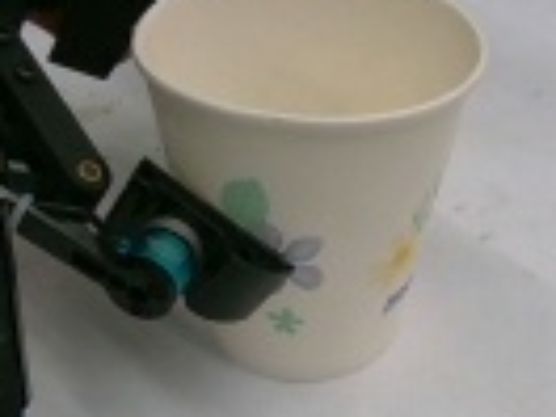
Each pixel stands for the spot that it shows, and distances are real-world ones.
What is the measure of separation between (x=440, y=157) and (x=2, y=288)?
0.119 metres

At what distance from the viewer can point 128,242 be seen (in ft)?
0.612

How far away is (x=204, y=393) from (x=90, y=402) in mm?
28

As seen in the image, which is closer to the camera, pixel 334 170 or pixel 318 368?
pixel 334 170

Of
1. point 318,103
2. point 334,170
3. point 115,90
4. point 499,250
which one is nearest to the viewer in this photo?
point 334,170

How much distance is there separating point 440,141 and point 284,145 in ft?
0.115

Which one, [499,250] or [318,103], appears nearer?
[318,103]

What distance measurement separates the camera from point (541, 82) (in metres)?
0.344

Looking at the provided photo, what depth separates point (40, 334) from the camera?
0.784 ft

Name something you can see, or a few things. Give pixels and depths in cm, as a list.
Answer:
- cup [318, 157]: 18.1 cm

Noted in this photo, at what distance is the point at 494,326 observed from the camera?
24.2cm

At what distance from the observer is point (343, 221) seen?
7.60 inches

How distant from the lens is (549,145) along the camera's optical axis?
31.1cm

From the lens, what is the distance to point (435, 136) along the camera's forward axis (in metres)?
0.190

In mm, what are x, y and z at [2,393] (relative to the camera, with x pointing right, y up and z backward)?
(-31, -21, -100)

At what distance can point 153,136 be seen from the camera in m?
0.313

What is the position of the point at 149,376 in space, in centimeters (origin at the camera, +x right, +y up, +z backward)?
(-3.2, -4.3, -22.7)
